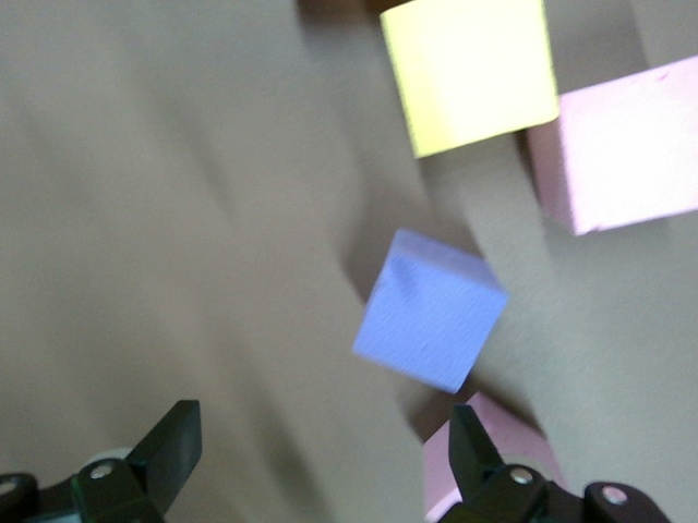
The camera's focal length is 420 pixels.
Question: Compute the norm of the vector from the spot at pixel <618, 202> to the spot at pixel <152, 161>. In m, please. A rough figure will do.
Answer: 0.26 m.

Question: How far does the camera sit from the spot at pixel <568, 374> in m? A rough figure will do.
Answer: 0.27 m.

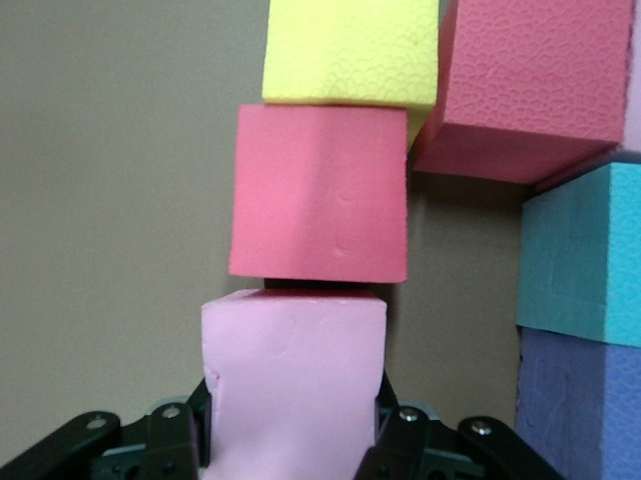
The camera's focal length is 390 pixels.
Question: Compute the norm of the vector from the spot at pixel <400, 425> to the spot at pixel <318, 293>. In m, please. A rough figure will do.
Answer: 0.05 m.

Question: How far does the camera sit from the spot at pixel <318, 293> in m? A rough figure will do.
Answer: 0.13 m.

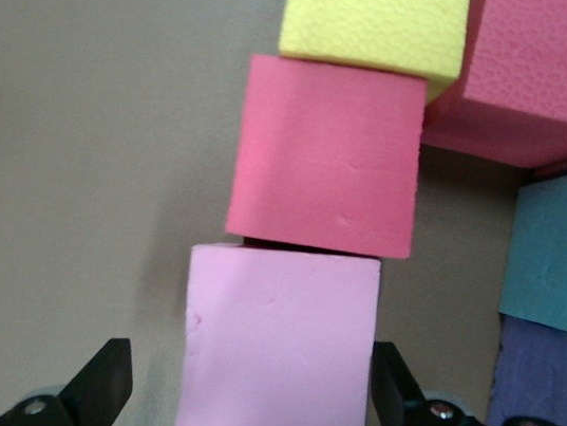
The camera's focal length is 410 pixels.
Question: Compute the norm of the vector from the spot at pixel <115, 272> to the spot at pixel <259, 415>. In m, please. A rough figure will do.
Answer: 0.10 m.

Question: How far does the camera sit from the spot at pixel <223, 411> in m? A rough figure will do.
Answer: 0.12 m.

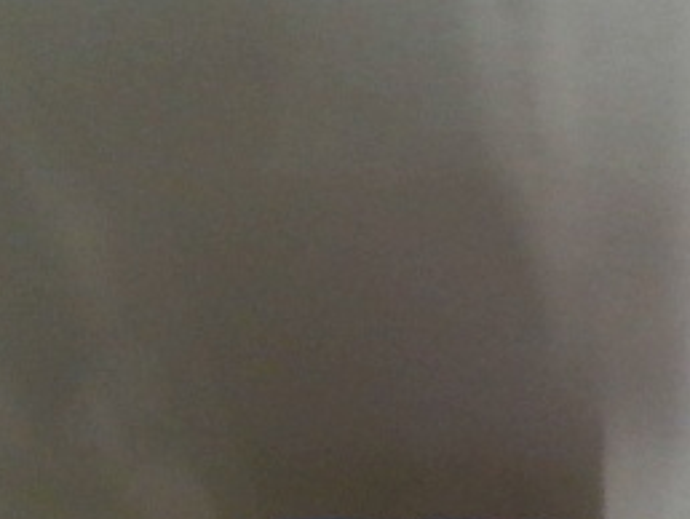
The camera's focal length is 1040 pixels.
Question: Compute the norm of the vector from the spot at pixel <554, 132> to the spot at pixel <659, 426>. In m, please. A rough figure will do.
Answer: 0.06 m.

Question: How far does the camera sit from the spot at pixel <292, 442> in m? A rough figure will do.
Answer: 0.20 m.

